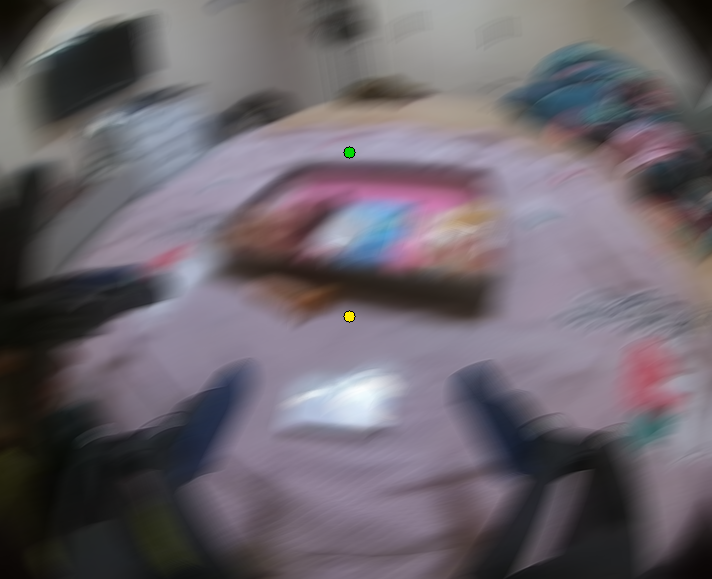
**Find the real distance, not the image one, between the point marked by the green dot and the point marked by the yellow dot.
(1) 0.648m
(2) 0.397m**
2

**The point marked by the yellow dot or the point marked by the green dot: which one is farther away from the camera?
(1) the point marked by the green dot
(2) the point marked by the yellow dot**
1

